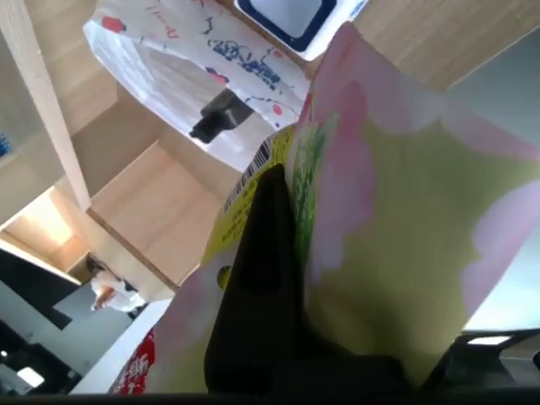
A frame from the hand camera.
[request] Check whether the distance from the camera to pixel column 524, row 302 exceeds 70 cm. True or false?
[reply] true
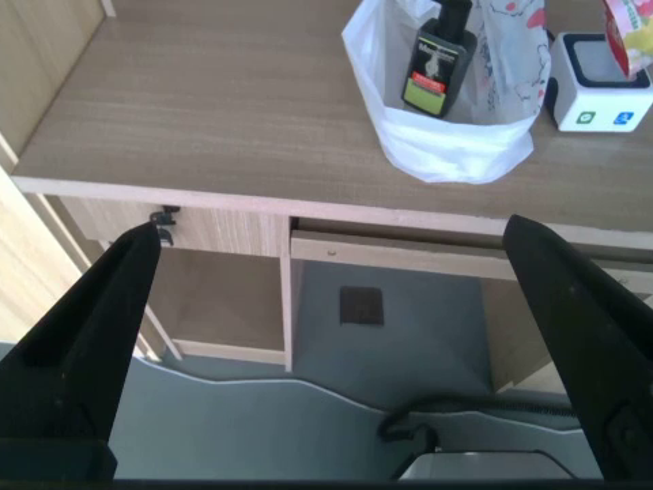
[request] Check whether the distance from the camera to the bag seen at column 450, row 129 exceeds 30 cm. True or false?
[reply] true
